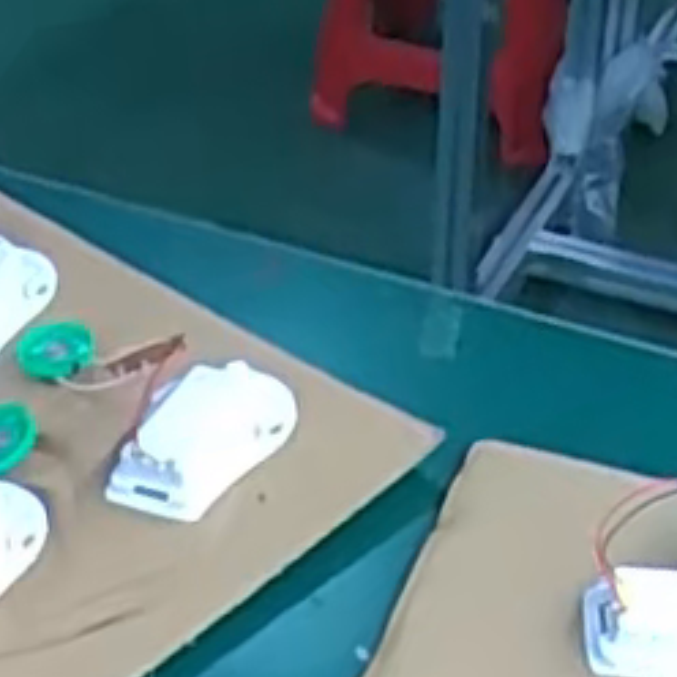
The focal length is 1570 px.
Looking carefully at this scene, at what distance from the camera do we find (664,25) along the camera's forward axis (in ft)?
7.006

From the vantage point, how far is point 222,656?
1.634 feet

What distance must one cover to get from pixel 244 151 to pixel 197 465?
5.492 feet

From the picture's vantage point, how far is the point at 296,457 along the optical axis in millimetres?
558

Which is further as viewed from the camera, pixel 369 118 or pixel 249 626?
pixel 369 118

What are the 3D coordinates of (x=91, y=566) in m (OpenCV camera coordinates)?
(-0.082, 0.076, 0.525)

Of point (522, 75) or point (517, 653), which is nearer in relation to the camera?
point (517, 653)

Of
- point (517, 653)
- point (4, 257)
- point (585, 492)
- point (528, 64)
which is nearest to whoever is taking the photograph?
point (517, 653)

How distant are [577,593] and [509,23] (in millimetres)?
1482

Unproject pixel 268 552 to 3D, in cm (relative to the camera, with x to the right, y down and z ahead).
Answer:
(-2.3, 7.0, 51.6)

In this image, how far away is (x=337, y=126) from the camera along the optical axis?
85.79 inches

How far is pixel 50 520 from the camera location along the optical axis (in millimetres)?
544

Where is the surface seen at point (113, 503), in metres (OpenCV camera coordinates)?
(-0.078, 0.057, 0.545)

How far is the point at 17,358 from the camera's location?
604 millimetres

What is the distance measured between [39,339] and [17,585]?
0.394 ft

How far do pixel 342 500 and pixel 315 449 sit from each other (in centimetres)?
3.1

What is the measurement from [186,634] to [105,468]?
0.082m

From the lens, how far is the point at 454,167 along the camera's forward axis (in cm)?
176.0

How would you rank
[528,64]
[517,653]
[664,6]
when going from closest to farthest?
[517,653] → [528,64] → [664,6]

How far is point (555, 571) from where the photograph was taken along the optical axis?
1.680ft

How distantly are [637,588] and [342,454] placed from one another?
121 mm

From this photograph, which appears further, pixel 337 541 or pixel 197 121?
pixel 197 121

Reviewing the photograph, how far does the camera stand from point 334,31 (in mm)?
2099
